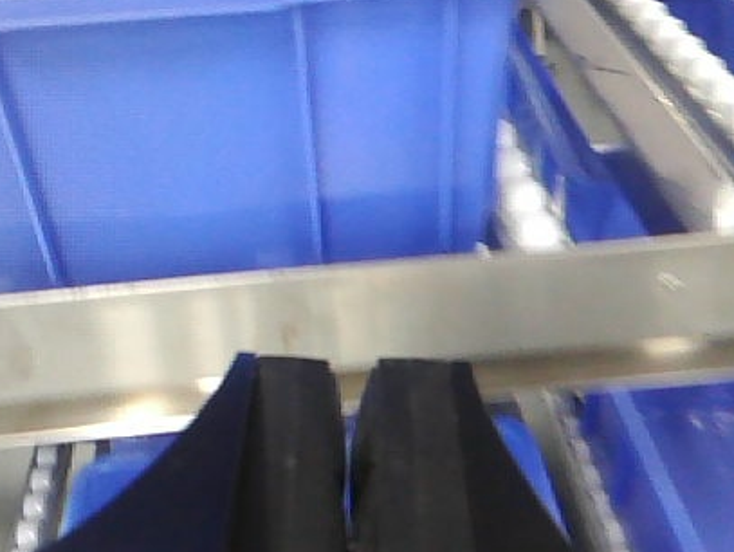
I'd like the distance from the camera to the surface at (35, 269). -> The range from the camera to the surface at (35, 269) is 44.9 cm.
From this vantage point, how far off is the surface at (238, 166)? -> Looking through the camera, the surface at (238, 166) is about 43.1 cm away.
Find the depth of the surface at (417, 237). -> Measured from the camera, the surface at (417, 237) is 46.5 cm away.
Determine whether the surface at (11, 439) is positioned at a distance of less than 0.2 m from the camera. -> No.
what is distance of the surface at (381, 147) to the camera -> The depth of the surface at (381, 147) is 43.5 cm.
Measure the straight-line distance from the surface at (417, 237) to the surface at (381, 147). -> The vector from the surface at (417, 237) to the surface at (381, 147) has a length of 5.6 cm.
